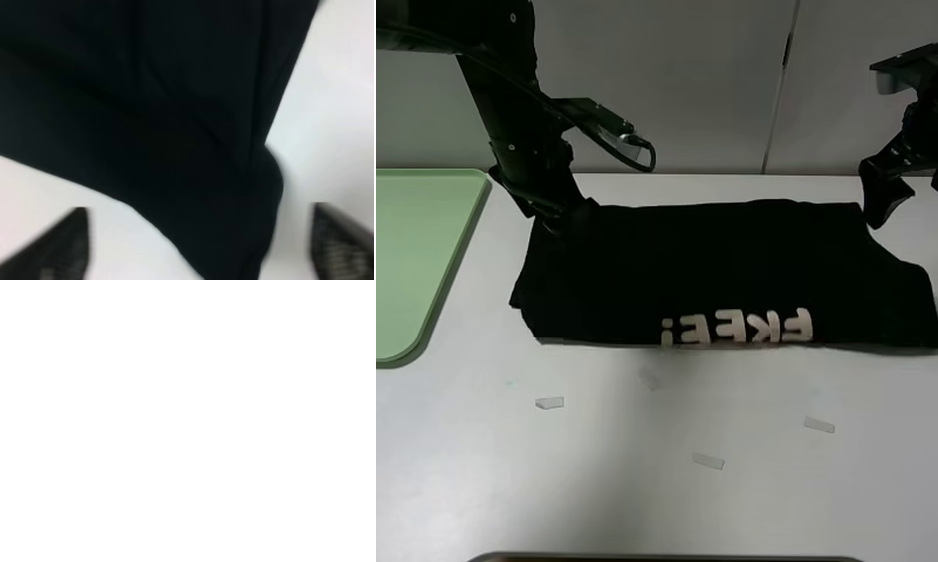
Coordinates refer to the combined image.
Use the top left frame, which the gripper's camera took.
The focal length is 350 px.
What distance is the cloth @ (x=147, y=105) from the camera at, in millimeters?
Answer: 256 mm
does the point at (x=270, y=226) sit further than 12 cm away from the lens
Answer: yes
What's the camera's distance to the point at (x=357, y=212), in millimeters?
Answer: 287 mm
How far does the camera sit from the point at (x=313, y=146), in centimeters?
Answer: 26.9 cm
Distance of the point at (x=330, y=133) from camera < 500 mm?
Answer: yes
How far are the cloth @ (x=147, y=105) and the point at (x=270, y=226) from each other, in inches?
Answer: 5.3 in
